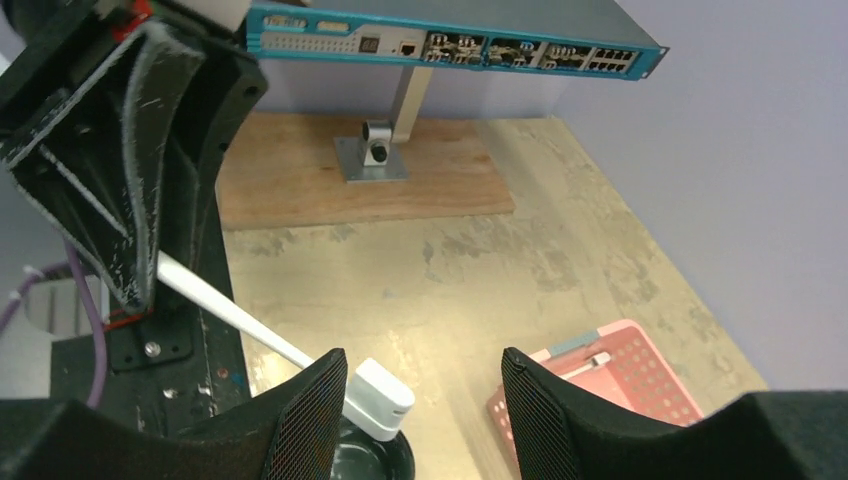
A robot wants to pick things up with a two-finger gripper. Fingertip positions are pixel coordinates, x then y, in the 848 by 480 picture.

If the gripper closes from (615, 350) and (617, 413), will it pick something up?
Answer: No

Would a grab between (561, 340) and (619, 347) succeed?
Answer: No

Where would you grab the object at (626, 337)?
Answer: [[590, 373], [591, 316]]

